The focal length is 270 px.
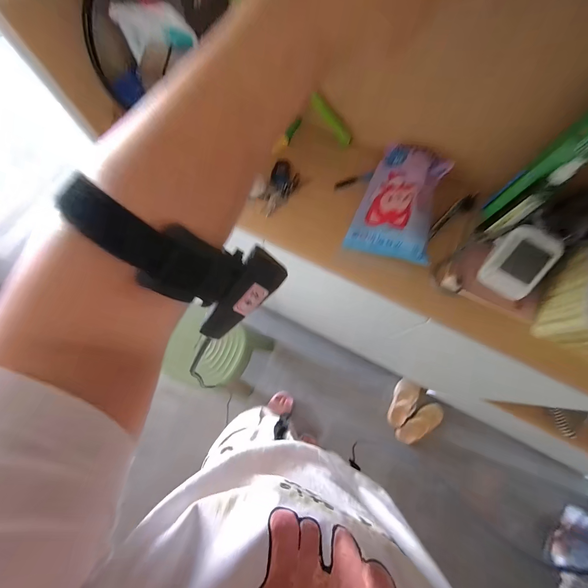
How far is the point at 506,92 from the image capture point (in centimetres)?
50.4

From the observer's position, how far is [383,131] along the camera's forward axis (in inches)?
25.36

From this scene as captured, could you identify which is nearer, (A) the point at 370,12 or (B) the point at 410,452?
(A) the point at 370,12

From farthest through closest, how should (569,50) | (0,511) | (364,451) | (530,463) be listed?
(364,451)
(530,463)
(569,50)
(0,511)

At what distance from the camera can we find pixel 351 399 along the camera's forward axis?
147.4cm

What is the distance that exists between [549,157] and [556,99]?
11.0 centimetres

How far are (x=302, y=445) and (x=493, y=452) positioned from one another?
1025mm

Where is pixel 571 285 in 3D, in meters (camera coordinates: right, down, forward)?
(0.491, -0.016, 0.477)

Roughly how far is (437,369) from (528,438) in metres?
0.38

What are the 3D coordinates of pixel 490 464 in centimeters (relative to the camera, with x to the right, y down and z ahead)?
(74.7, 64.8, 102.3)

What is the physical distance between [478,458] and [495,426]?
162 mm

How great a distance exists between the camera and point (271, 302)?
5.119 feet

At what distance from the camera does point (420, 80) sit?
0.57 m

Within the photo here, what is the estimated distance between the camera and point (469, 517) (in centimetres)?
102.0

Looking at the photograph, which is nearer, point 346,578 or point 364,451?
point 346,578

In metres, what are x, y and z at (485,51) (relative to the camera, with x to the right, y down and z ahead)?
(0.357, -0.451, 0.500)

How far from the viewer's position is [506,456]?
3.187ft

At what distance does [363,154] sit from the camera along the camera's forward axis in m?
0.65

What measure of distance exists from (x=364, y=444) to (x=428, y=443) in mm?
305

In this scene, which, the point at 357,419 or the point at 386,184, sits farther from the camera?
the point at 357,419

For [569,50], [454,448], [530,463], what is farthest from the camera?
[454,448]

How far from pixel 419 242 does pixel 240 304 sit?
477mm

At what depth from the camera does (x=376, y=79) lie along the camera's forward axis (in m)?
0.60
